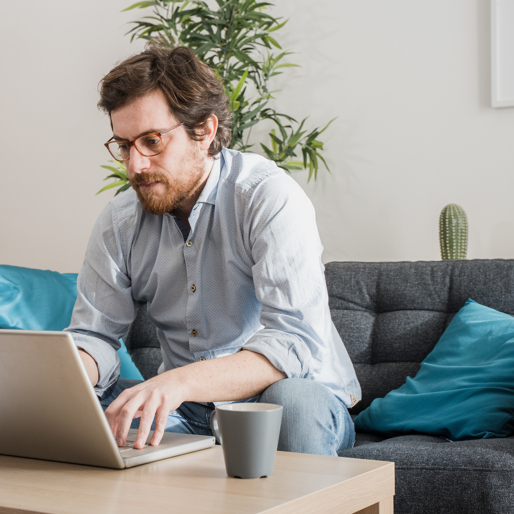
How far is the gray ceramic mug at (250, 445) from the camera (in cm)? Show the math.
Opposite edges: (246, 402), (246, 478)
Physical size ≈ 7.9 cm
Size in the image = 478 - 402 = 76 px
Focal length ≈ 760 px
Depth = focal length × physical size / size in the image = 760 × 7.9 / 76 = 79.0 cm
